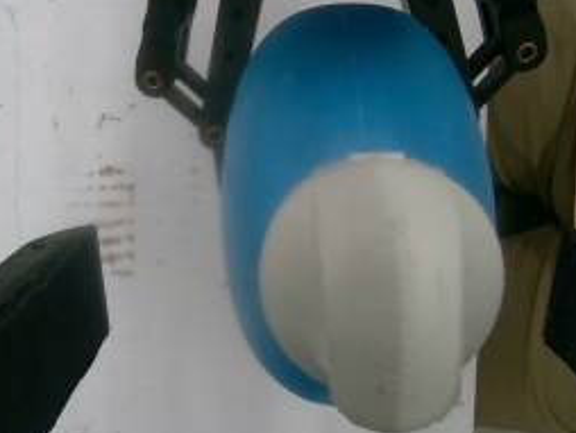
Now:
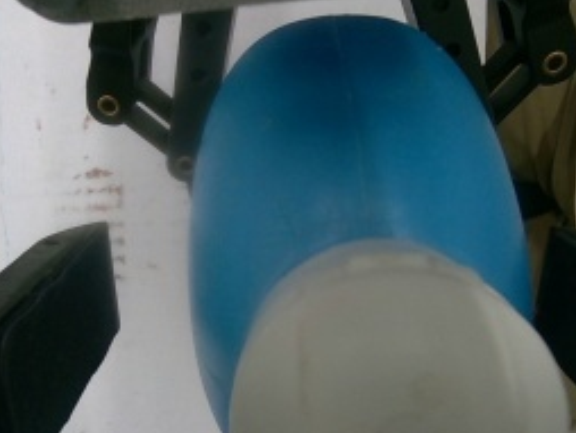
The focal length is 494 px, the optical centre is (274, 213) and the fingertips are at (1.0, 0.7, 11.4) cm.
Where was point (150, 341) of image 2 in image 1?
[155, 336]
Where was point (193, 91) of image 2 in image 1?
[224, 69]
